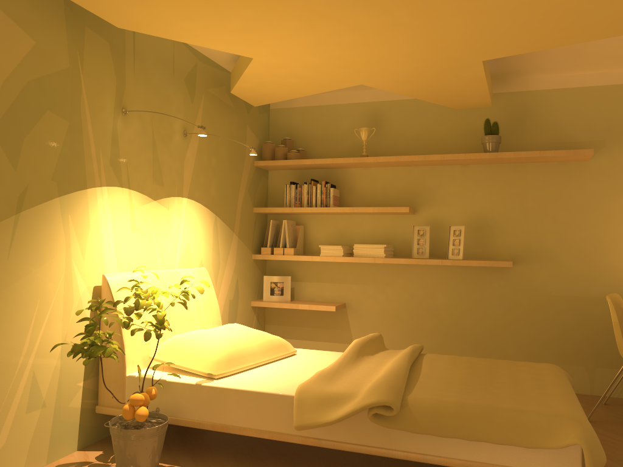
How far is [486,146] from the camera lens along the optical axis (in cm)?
407

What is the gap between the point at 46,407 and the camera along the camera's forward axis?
2537 millimetres

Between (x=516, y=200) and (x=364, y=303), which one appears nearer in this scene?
(x=516, y=200)

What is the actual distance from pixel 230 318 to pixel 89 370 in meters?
1.55

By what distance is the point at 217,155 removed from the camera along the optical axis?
13.2ft

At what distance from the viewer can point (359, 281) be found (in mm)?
4597

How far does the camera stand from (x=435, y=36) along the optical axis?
278 cm

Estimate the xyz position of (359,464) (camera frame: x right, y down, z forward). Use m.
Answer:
(0.23, 1.13, 2.63)

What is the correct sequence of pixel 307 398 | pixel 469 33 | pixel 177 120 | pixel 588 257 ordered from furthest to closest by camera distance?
pixel 588 257 → pixel 177 120 → pixel 469 33 → pixel 307 398

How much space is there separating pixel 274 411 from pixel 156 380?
64 cm

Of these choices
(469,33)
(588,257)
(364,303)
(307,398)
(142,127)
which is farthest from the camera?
(364,303)

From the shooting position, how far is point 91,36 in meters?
2.78

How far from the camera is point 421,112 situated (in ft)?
14.6

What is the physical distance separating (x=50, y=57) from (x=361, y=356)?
2191 millimetres

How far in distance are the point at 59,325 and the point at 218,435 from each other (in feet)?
3.43

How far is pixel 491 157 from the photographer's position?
3.98 metres

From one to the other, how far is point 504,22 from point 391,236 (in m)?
2.21

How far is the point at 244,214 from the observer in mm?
4467

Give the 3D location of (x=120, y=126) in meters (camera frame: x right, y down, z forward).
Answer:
(-1.06, -0.59, 3.00)

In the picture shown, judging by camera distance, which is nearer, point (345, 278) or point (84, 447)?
point (84, 447)

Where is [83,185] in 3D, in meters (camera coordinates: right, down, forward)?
(-1.16, -0.24, 2.74)

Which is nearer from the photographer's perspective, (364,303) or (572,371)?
(572,371)

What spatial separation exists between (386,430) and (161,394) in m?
1.12
